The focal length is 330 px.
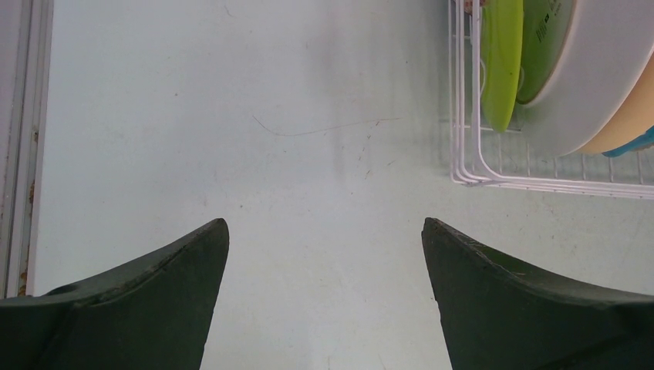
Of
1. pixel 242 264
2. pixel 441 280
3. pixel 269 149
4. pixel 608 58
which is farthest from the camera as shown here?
pixel 269 149

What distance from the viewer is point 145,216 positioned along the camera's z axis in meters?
0.34

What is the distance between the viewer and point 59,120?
14.34 inches

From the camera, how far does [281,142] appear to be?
1.199ft

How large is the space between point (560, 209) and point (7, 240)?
1.940ft

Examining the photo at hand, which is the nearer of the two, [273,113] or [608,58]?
[608,58]

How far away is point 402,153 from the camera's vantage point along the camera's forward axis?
367 mm

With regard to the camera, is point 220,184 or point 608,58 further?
point 220,184

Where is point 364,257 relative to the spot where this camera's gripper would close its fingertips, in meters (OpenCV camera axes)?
(0.038, 0.056, 0.193)

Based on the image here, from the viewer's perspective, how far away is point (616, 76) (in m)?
0.20

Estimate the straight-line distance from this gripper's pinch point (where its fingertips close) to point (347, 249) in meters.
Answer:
0.20

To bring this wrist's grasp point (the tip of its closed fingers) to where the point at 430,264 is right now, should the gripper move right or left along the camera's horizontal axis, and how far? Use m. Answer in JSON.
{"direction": "right", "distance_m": 0.044}

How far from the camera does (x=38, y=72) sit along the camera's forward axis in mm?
381

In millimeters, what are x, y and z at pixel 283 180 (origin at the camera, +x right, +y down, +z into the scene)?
(-49, -6, 356)

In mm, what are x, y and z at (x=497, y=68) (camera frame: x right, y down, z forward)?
(143, -100, 279)

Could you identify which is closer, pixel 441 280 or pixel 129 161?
pixel 441 280

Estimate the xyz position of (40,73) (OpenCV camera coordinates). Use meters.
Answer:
(-0.334, -0.131, 0.381)

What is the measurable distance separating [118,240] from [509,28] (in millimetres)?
411

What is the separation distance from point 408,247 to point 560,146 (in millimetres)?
163

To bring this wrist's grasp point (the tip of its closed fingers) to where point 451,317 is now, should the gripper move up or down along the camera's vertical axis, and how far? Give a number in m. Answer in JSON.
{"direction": "down", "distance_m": 0.028}

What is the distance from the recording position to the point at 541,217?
1.168 ft

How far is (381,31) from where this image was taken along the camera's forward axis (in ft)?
1.31

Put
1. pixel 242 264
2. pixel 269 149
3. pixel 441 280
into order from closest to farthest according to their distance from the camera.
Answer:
pixel 441 280 < pixel 242 264 < pixel 269 149

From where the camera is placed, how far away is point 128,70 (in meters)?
0.38

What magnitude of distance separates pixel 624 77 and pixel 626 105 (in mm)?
34

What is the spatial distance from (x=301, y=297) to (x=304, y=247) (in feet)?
0.16

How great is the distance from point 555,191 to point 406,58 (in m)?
0.23
